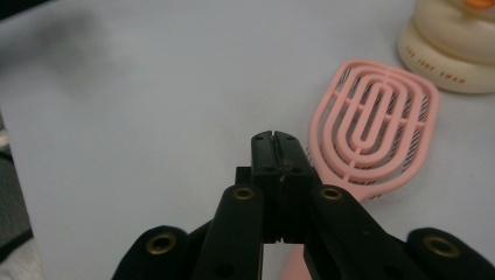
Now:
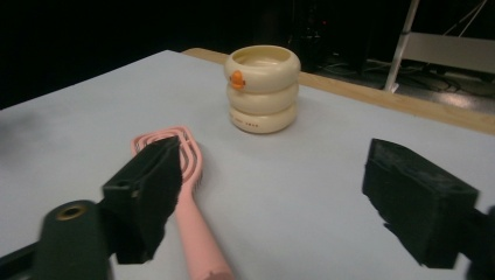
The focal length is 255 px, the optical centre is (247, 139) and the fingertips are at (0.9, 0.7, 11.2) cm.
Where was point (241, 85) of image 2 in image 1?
[487, 3]
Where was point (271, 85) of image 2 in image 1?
out of view
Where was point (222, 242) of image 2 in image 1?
out of view
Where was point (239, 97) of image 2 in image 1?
[460, 25]
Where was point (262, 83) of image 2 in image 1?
out of view
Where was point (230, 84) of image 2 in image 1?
out of view
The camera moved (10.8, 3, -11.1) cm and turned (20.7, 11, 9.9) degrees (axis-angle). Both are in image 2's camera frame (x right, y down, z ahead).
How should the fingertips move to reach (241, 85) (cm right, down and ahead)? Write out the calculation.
Same point in image 1: (487, 3)
Lens distortion: small
Without the rotation = (487, 3) rotated by (-20.7, -11, -9.9) degrees = (374, 90)
Parallax in x = 374 - 241 = 133 px
Pixels from centre = 374 - 247 = 127 px
Depth = (focal length * move right - pixels from centre * move ahead) / parallax = (255 * 10.8 - 127 * (-11.1)) / 133 = (2754 - (-1409.7)) / 133 = 4163.7 / 133 = 31.3 cm
Right of the camera = (x - centre x) * depth / focal length = (241 - 247) * 31.3 / 255 = -0.7 cm
Down from the camera = (y - centre y) * depth / focal length = (85 - 139) * 31.3 / 255 = -6.6 cm
Offset = (right, down, depth) - fingertips = (-0.7, -6.6, 31.3) - (0.9, 0.7, 11.2) = (-1.6, -7.3, 20.1) cm
Between the fingers? no
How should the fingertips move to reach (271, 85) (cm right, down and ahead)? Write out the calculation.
Same point in image 1: out of view, so can't triangulate
Depth ≈ 31.2 cm
Right of the camera = (x - centre x) * depth / focal length = (271 - 247) * 31.2 / 255 = 2.9 cm
Down from the camera = (y - centre y) * depth / focal length = (85 - 139) * 31.2 / 255 = -6.6 cm
Offset = (right, down, depth) - fingertips = (2.9, -6.6, 31.2) - (0.9, 0.7, 11.2) = (2.0, -7.3, 20.0) cm
Between the fingers? no
